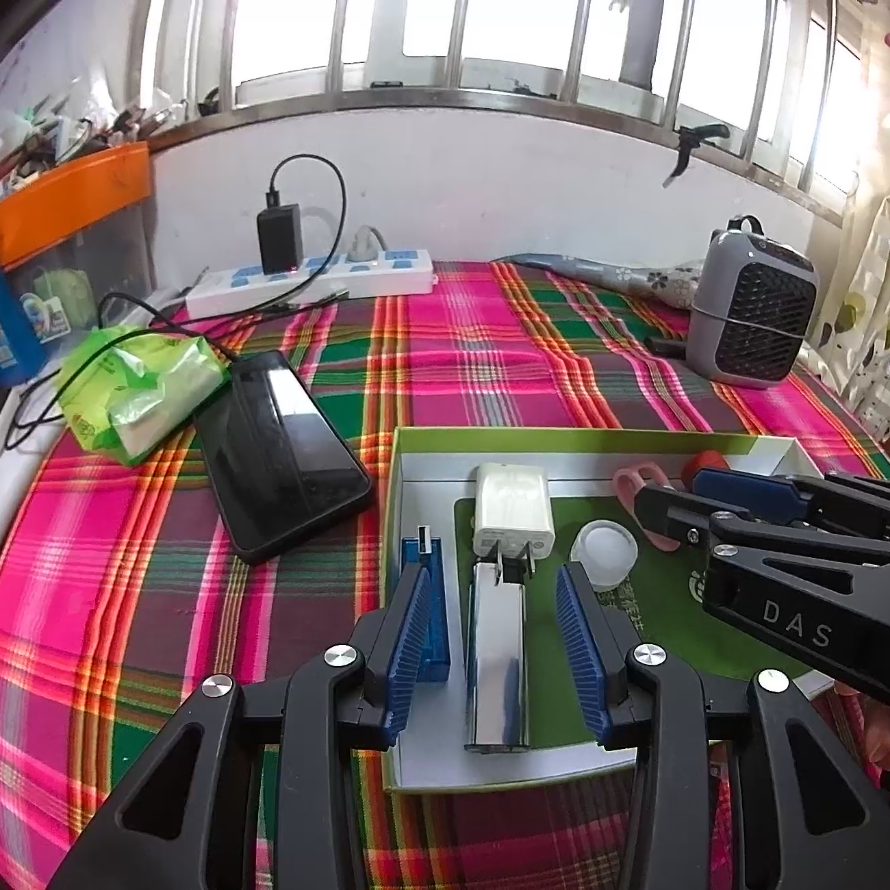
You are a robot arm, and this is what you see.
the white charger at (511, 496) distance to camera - 17.9 cm.
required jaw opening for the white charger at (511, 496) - 3.2 cm.
